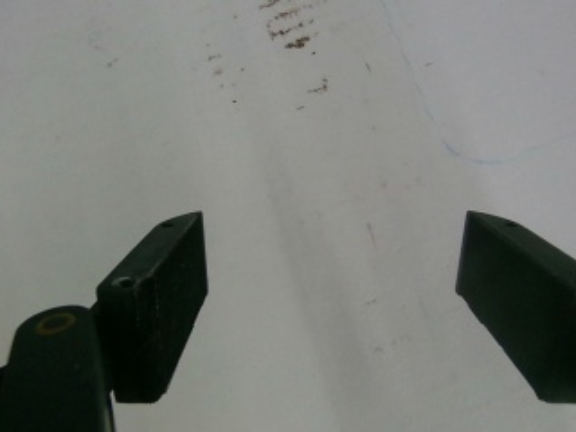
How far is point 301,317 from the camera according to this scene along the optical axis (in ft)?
0.751

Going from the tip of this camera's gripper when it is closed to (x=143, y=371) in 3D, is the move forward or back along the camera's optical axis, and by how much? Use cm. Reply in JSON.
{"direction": "back", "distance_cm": 4.1}

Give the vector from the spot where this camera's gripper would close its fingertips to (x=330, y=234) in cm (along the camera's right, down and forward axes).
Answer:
(1.4, 0.5, 12.3)

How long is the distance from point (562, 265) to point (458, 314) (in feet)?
0.557

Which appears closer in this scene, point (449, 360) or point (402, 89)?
point (449, 360)

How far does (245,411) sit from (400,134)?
18.9cm

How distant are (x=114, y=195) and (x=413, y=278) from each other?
18.6 cm

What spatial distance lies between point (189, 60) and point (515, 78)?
8.22 inches

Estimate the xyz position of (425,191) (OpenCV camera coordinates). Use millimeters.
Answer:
(84, -15, 238)

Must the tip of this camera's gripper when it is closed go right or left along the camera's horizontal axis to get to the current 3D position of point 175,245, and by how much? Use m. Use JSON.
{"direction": "left", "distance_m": 0.035}

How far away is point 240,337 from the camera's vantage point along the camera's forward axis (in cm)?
22.8

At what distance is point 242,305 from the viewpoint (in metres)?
0.230

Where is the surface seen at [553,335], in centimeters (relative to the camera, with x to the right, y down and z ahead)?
(4.9, 2.2, 7.1)

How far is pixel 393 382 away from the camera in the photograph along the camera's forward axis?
224mm

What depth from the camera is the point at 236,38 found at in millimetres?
251

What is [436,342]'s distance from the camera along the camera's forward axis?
8.94 inches

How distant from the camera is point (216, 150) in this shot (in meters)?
0.242

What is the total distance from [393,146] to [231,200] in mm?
105

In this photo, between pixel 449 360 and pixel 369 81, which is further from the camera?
pixel 369 81

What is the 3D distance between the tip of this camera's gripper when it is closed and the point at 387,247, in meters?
0.132

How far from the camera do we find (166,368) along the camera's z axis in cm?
7.7

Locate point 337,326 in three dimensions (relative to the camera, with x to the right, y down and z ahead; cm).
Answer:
(2.9, 6.5, 22.8)

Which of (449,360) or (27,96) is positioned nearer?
(449,360)

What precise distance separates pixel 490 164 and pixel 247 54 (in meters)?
0.168

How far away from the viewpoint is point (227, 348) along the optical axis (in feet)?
0.744
